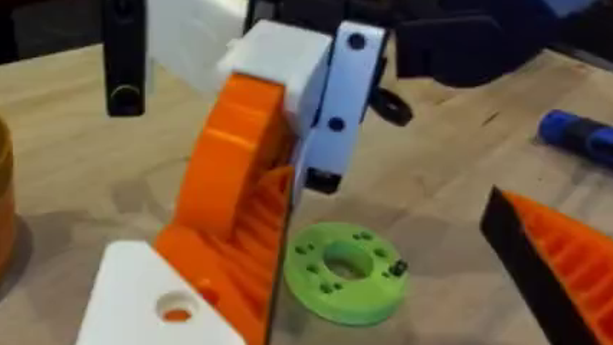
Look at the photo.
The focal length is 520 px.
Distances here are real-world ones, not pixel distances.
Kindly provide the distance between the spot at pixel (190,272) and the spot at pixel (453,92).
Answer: 63.8 cm.
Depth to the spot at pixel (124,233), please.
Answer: 38.2 cm.
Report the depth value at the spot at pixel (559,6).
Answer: 27.8 cm.
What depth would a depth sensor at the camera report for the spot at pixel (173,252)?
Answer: 9.9 cm.
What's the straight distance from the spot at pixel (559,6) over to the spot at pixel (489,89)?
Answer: 44.8 cm.
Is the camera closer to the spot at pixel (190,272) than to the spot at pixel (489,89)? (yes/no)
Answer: Yes.
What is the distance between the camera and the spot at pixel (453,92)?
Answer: 68.7 cm.
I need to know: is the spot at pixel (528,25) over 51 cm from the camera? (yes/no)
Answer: No.
